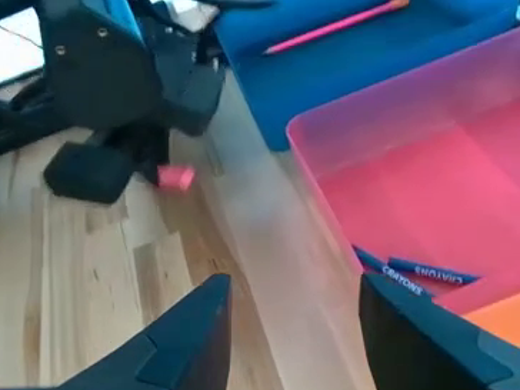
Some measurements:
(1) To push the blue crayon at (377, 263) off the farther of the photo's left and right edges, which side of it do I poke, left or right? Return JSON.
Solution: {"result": "right"}
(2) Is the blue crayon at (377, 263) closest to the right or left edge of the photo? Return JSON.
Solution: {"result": "right"}
